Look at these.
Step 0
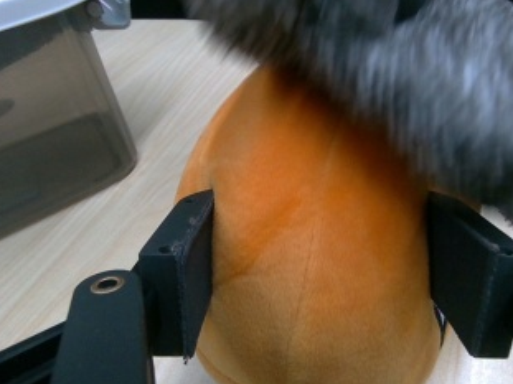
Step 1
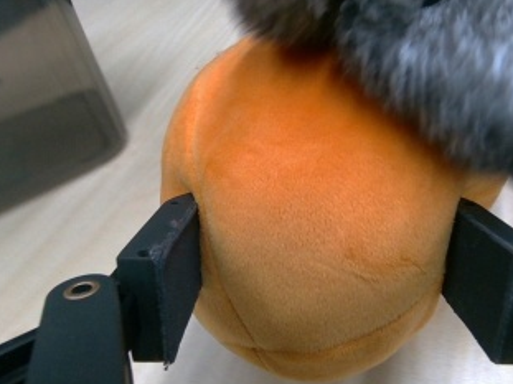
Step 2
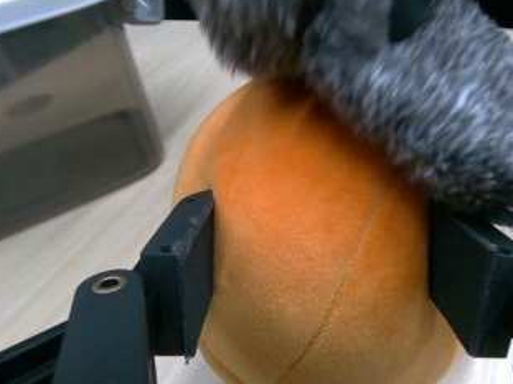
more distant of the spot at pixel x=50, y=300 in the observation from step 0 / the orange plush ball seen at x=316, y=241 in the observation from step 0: spot at pixel x=50, y=300 in the observation from step 0
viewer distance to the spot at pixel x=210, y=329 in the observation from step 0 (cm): 9.3
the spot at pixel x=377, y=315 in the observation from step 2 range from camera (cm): 7.7
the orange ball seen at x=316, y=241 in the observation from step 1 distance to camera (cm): 7.1
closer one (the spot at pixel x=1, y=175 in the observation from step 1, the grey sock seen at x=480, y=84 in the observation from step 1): grey sock seen at x=480, y=84 in the observation from step 1
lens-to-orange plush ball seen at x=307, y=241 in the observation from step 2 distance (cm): 7.8
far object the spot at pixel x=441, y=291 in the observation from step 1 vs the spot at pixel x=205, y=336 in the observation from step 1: spot at pixel x=205, y=336 in the observation from step 1
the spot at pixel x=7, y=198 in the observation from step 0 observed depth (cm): 24.3
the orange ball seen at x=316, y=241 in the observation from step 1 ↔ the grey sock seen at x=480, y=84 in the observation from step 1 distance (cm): 4.8
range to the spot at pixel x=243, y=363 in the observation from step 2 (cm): 8.7
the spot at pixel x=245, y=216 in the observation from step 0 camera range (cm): 8.4
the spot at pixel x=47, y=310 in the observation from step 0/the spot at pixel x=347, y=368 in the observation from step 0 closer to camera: spot at pixel x=347, y=368 in the observation from step 0
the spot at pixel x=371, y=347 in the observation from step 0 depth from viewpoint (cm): 7.8
